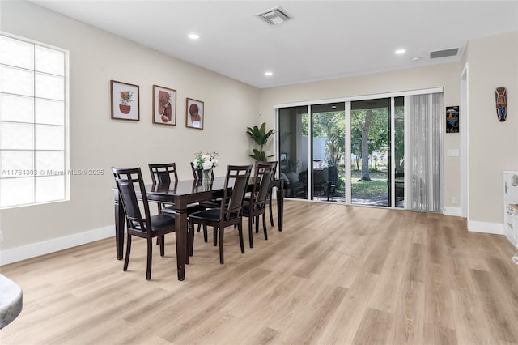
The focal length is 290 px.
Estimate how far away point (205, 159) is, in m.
3.502
